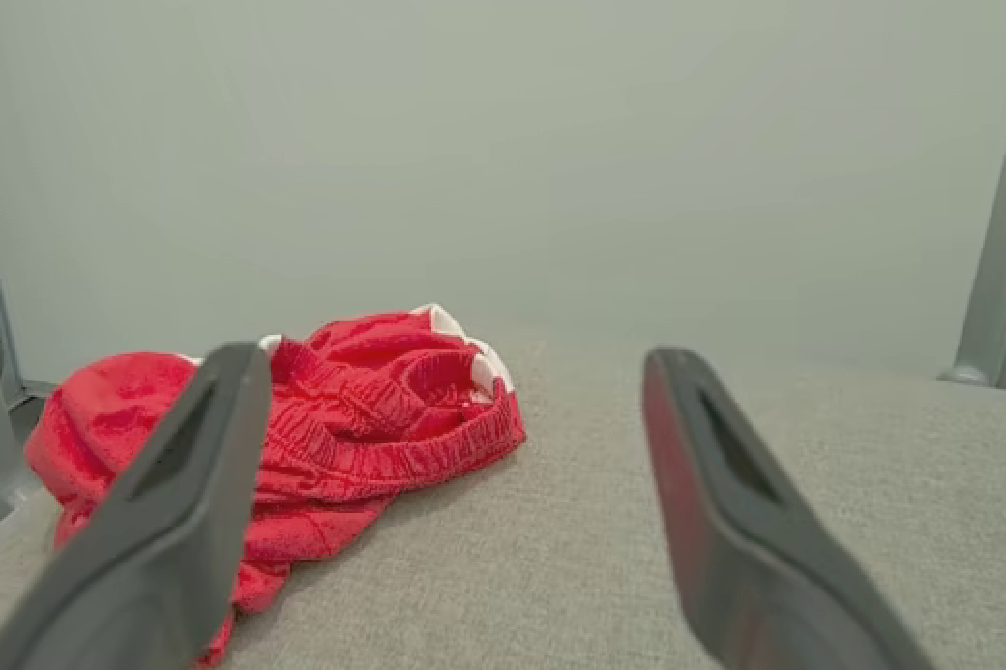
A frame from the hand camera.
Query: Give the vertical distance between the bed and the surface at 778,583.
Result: about 18.8 centimetres
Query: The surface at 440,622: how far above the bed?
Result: about 0.0 centimetres
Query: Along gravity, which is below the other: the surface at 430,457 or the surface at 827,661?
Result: the surface at 430,457
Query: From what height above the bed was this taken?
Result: about 24.4 centimetres
